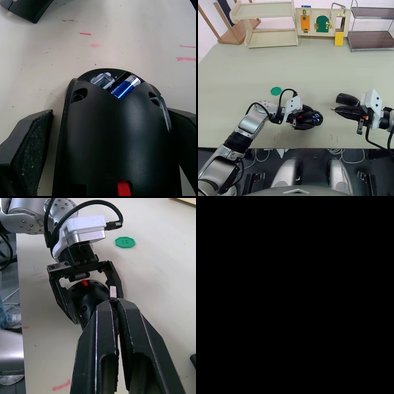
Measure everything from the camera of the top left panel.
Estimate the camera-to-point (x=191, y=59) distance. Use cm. 15.4 cm
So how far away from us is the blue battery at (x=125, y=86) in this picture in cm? 9.8 cm
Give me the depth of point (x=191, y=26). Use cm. 18.3 cm
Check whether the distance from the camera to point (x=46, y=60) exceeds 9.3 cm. yes
